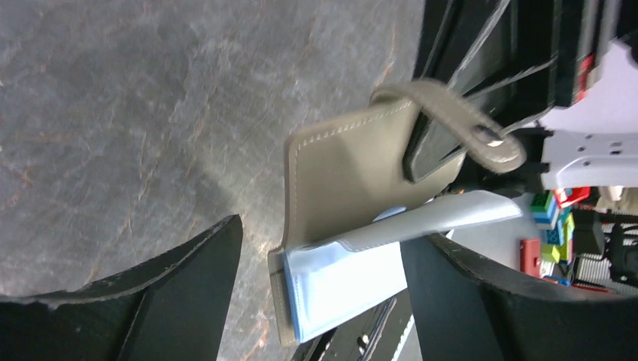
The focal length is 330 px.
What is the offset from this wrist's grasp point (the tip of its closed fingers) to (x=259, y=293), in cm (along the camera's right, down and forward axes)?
(-6.1, 9.1, 16.7)

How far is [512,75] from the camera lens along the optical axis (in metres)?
0.144

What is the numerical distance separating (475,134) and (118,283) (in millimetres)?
112

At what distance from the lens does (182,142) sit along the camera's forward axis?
0.275m

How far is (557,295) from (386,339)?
41.3cm

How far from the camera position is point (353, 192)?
0.129 meters

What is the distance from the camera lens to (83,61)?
233 mm

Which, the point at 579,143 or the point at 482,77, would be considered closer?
the point at 482,77

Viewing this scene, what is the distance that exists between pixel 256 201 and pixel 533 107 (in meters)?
0.239

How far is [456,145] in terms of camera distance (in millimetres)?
149

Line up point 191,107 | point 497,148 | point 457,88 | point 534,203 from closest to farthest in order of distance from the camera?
point 497,148
point 457,88
point 191,107
point 534,203

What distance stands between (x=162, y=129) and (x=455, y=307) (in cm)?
25.7

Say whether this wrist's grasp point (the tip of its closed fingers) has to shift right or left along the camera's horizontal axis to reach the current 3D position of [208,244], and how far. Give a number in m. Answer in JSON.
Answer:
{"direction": "left", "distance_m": 0.035}

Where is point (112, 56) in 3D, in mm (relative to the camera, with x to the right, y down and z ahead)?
(-161, -96, 245)

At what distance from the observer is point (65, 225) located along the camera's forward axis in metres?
0.224

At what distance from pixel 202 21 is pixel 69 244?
0.209 m

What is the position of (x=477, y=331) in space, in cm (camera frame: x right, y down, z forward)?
(3.5, 3.4, 7.4)

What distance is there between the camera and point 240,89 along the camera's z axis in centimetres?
31.0

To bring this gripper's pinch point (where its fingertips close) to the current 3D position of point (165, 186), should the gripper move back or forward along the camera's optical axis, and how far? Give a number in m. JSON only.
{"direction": "forward", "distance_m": 0.116}

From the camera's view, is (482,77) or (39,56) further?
(39,56)

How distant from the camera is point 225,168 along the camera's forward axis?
0.298 m

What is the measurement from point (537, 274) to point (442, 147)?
0.743 m

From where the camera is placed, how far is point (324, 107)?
1.234 ft

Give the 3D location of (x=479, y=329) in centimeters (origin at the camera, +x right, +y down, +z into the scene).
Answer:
(3.5, 3.3, 7.3)

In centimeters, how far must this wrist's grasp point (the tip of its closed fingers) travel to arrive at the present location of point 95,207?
18.6

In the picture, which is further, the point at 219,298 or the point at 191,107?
the point at 191,107

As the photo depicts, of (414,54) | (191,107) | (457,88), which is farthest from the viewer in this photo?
(414,54)
